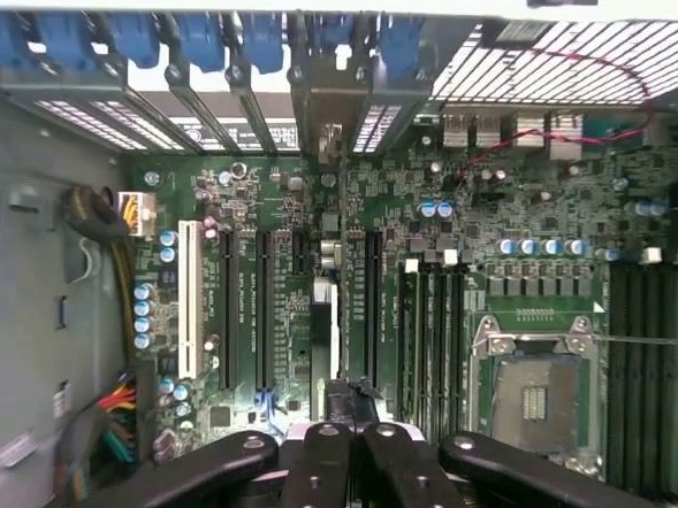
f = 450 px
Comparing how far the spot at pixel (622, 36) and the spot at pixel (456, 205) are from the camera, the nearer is the spot at pixel (622, 36).
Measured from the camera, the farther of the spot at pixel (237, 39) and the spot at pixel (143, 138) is the spot at pixel (143, 138).
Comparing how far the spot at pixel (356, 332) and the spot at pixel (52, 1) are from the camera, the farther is the spot at pixel (356, 332).
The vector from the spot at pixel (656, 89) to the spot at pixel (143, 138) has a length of 241 mm.
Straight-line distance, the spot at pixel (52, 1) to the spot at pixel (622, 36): 165 mm.
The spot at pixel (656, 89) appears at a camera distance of 207 mm.
